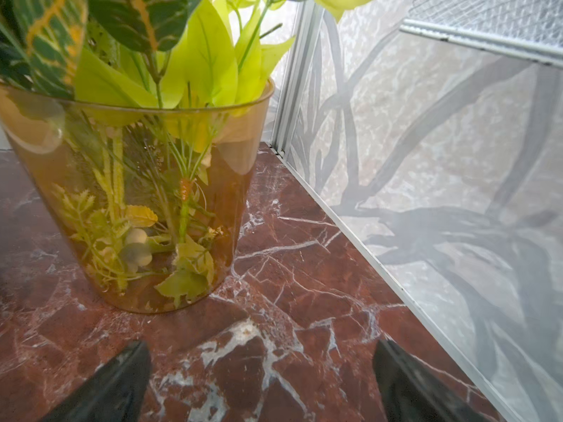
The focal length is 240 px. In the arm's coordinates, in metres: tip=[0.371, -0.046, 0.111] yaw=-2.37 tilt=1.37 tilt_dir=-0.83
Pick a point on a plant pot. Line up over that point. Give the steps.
Plant pot: at (135, 183)
Going straight down, the gripper lands: below the picture
Error right in the picture ≈ -0.070 m
Error up in the picture ≈ 0.061 m
Picture right, in the arm's axes = (cos(yaw), sin(yaw)) = (cos(-2.37), sin(-2.37)) = (-0.717, -0.697)
Picture up, in the arm's axes = (-sin(yaw), cos(yaw)) = (0.697, -0.717)
Move = error right × picture right + error up × picture up = -0.070 × (-0.717, -0.697) + 0.061 × (0.697, -0.717) = (0.093, 0.005) m
Goal = tip + move = (0.371, -0.046) + (0.093, 0.005) = (0.464, -0.041) m
Distance to move = √(0.093² + 0.005²) = 0.093 m
Lined up already (within 0.02 m)? 0.093 ≥ 0.02, so no
